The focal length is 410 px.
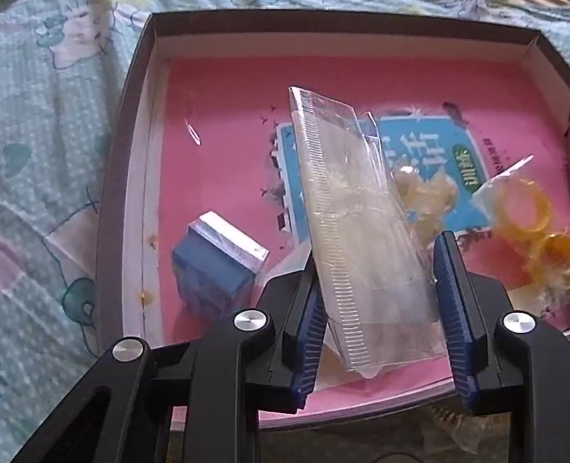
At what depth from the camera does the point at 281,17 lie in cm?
23.6

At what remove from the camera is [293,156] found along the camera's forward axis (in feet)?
0.732

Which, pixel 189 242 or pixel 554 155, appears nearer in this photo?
pixel 189 242

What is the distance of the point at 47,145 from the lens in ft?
0.723

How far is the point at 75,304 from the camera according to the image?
17.7cm

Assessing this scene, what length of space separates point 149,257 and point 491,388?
16.4cm

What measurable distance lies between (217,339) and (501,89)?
28.3 cm

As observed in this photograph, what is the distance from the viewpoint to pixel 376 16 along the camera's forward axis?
242 mm

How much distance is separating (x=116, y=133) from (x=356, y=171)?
0.403ft

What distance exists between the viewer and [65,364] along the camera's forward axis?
0.536ft

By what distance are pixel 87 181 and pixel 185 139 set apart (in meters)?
0.062

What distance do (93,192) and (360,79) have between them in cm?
18.2

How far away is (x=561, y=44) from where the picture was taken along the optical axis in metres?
0.298

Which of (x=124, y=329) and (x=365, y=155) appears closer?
(x=365, y=155)

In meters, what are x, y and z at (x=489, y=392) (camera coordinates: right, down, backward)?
(0.035, 0.031, -0.065)

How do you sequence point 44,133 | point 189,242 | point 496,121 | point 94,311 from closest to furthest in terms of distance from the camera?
point 189,242 → point 94,311 → point 44,133 → point 496,121

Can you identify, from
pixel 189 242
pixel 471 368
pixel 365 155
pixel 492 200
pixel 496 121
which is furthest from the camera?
pixel 496 121

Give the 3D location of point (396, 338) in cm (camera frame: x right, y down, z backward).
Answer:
(2.7, 2.8, -9.9)

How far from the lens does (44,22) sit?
0.920 ft

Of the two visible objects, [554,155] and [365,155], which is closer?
[365,155]

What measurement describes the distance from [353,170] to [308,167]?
0.61 inches

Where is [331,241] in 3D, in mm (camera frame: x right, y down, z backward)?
(11, 2, -102)

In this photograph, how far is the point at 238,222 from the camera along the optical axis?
0.668 feet
